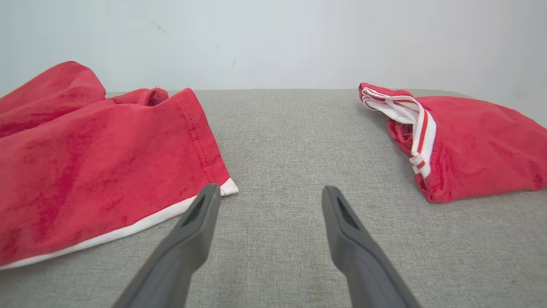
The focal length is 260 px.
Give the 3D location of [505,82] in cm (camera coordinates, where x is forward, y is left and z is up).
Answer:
(60.8, -56.1, 17.4)

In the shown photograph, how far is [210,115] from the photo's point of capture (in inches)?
12.72

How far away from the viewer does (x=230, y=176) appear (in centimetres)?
22.5

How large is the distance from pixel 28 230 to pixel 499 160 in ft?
1.19

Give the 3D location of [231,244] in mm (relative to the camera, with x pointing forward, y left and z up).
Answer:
(175, 28, -61)

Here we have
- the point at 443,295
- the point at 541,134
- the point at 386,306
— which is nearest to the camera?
the point at 386,306

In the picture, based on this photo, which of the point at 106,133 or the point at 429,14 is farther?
the point at 429,14

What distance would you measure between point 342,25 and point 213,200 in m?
0.57

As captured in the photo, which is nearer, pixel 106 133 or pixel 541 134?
pixel 106 133

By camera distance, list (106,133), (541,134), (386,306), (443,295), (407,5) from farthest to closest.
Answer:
1. (407,5)
2. (541,134)
3. (106,133)
4. (443,295)
5. (386,306)

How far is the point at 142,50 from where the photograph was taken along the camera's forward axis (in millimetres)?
603

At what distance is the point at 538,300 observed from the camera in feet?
0.49

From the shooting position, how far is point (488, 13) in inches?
20.91

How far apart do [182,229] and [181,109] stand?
0.14m

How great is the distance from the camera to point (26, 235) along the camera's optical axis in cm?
16.3

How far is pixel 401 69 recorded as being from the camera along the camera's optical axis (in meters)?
0.60

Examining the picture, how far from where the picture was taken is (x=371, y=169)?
0.24 m

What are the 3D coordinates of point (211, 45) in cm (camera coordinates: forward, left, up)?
(59.2, 14.1, 24.6)

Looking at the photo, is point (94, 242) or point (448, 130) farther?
point (448, 130)

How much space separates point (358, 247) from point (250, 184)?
0.15 m

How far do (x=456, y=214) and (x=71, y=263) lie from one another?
27.7 cm

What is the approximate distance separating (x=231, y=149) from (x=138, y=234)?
4.36 inches

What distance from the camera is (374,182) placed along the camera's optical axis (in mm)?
224
